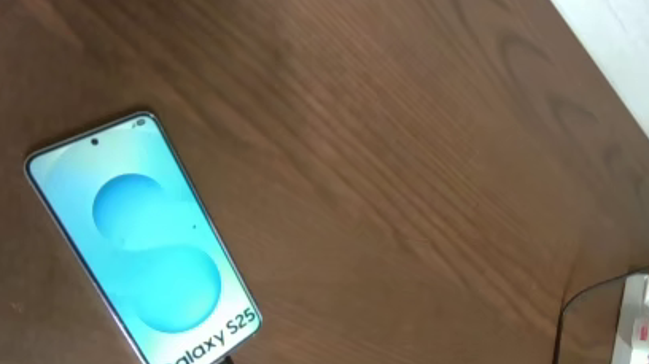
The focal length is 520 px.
For pixel [210, 269] versus pixel [471, 337], closer to the camera is pixel [210, 269].
The camera sees pixel [524, 35] at a depth of fifty-three centimetres.
From where the picture was taken, pixel [27, 177] is about twenty-seven centimetres away.
Behind pixel [349, 3], at a greater camera distance, sits pixel [562, 209], by sixteen centimetres.
